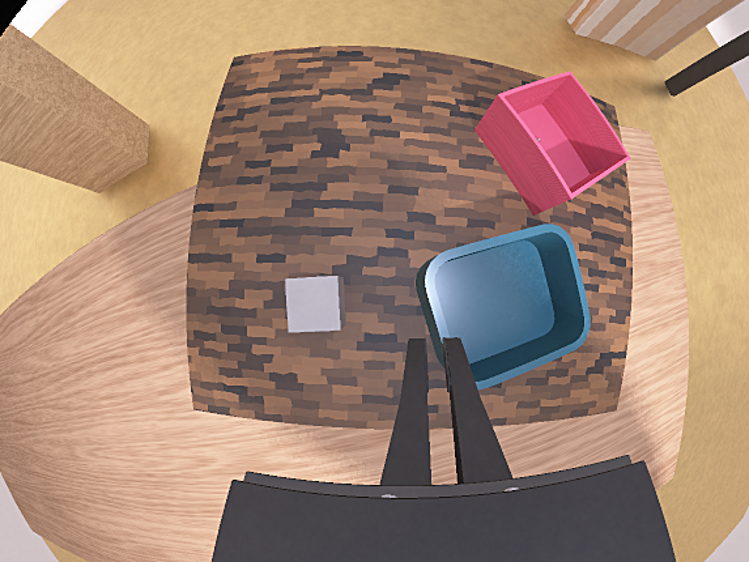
Closer to the jaws, the bin at (x=558, y=133) or is it the bin at (x=506, y=301)?
Answer:
Nearer: the bin at (x=506, y=301)
How far must the fingertips go to be at the block at (x=315, y=303)?
Answer:
About 4.7 inches.
In this image, how far are the gripper's fingertips from pixel (x=340, y=50)?
Answer:
Estimated at 13.2 inches.
I need to line up with pixel (x=184, y=282). How far sideways?
Answer:
9.3 inches left.
Check the distance from my fingertips to pixel (x=234, y=345).
Answer:
Roughly 8.5 inches.
How far is pixel (x=184, y=282) beyond where the jaws currently end, along the gripper axis?
Answer:
It's 4.4 inches.
